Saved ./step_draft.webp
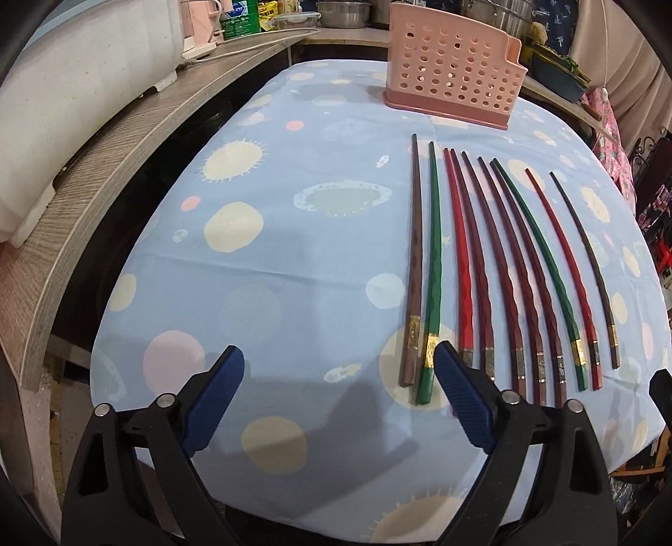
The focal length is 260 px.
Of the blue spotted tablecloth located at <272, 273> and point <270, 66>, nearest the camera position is the blue spotted tablecloth located at <272, 273>.
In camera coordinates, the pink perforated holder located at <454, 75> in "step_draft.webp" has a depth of 22.0 cm.
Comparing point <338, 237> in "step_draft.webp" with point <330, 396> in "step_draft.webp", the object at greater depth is point <338, 237> in "step_draft.webp".
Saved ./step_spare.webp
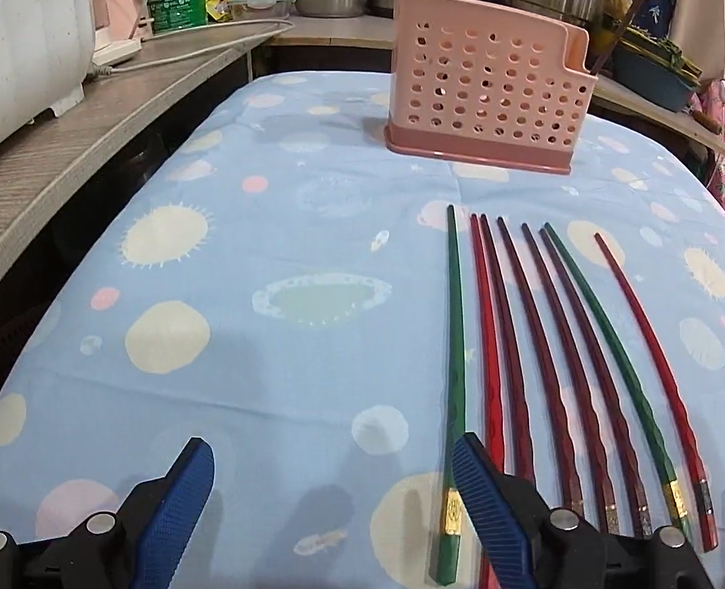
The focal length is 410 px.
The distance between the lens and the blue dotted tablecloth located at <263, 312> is 21.0 cm.
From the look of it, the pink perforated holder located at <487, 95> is 30.1 cm from the camera.
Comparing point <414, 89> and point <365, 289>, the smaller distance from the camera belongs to point <365, 289>.
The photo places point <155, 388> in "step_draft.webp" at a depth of 12.0 cm.
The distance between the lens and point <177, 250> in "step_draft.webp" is 17.1 cm.
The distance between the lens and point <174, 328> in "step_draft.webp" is 14.1 cm.
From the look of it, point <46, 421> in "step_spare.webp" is 15.1 cm from the camera.
